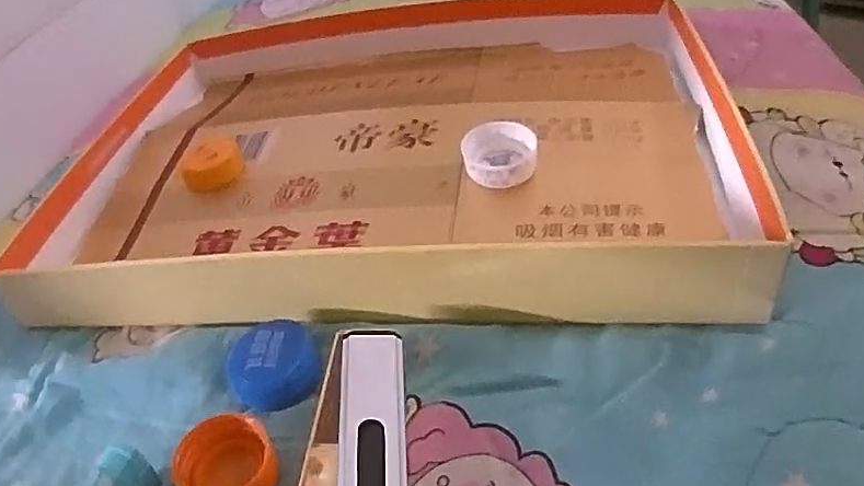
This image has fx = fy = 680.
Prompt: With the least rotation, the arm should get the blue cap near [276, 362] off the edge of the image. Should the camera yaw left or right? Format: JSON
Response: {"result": "right"}

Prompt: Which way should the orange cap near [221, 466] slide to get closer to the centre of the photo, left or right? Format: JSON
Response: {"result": "right"}

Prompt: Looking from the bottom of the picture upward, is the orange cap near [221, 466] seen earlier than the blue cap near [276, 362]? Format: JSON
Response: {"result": "yes"}

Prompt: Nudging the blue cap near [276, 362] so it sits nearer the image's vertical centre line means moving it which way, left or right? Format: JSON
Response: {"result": "right"}

